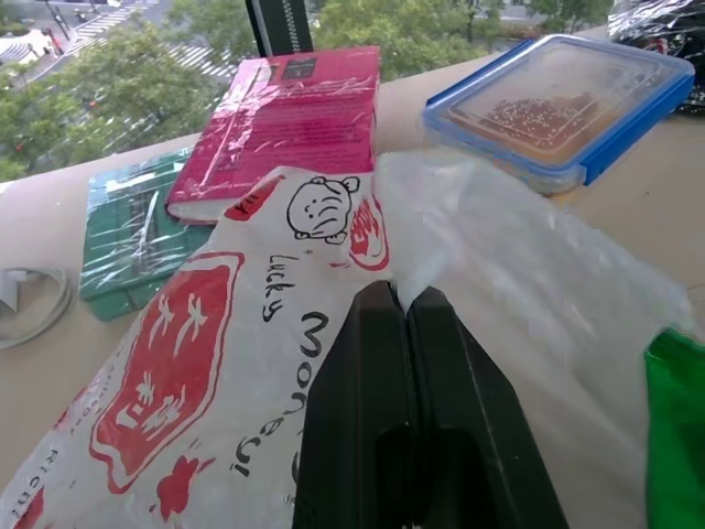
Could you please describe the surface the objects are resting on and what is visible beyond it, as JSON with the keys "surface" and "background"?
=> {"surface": "pale beige flat surface", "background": "trees and a street with crosswalks"}
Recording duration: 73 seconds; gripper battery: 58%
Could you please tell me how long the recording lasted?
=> 73 seconds
Please determine how far apart the surface at (237, 373) and the plastic bag seen at (221, 386) are. Measure in millimetres. Roughly is fine.
=> Roughly 5 millimetres
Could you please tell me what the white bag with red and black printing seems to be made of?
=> It seems to be made of thin plastic.
How much further away from here is the spot seen at (138, 226) than the plastic bag seen at (221, 386)? Measure in millimetres. Roughly is fine.
=> Roughly 208 millimetres
distance from camera to the blue-rimmed food box seen at (556, 105)? Measure in millimetres. Roughly is fine.
=> Roughly 326 millimetres
Could you figure out which of the surface at (206, 304) and the surface at (527, 43) is farther away?
=> The surface at (527, 43)
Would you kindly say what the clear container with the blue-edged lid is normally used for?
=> It is normally used for storing or carrying food.
